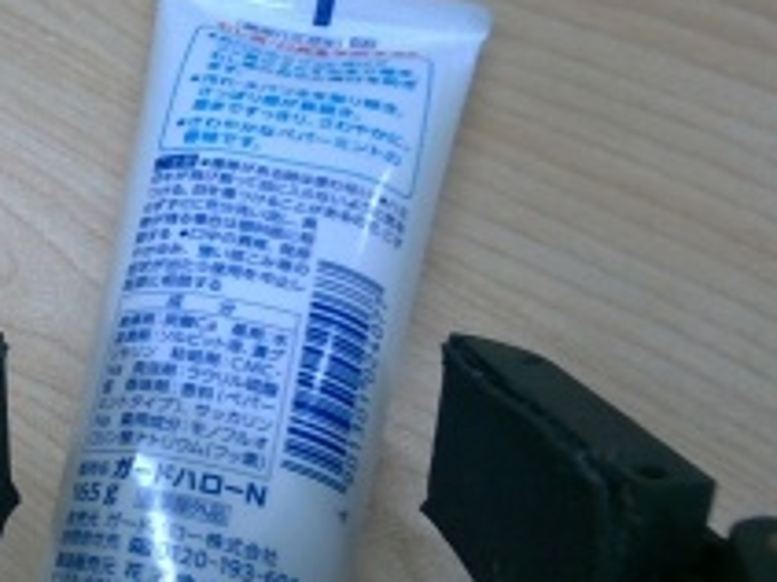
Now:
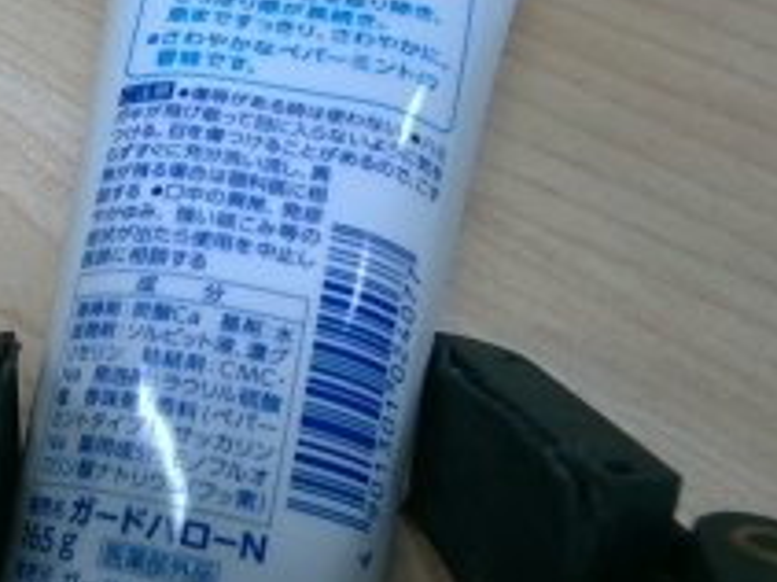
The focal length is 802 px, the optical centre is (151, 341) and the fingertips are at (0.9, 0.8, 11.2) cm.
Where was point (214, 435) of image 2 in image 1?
[226, 411]
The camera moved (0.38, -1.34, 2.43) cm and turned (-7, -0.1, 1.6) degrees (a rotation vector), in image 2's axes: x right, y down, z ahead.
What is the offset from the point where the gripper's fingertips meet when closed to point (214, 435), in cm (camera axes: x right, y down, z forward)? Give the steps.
Match in image 1: (226, 411)
Lens distortion: small
With the camera's turn undone = (226, 411) rotated by (7, 0.1, -1.6) degrees = (228, 311)
Parallax in y = 311 - 435 = -124 px
Pixels from centre = 311 - 341 = -30 px
Depth = (focal length * move down - pixels from centre * move ahead) / parallax = (802 * (-1.34) - (-30) * 2.43) / (-124) = (-1074.68 - (-72.9)) / (-124) = -1001.78 / (-124) = 8.1 cm
Right of the camera = (x - centre x) * depth / focal length = (214 - 151) * 8.1 / 802 = 0.6 cm
Down from the camera = (y - centre y) * depth / focal length = (435 - 341) * 8.1 / 802 = 0.9 cm
Offset = (right, down, depth) - fingertips = (0.6, 0.9, 8.1) - (0.9, 0.8, 11.2) = (-0.3, 0.1, -3.1) cm
Between the fingers? maybe
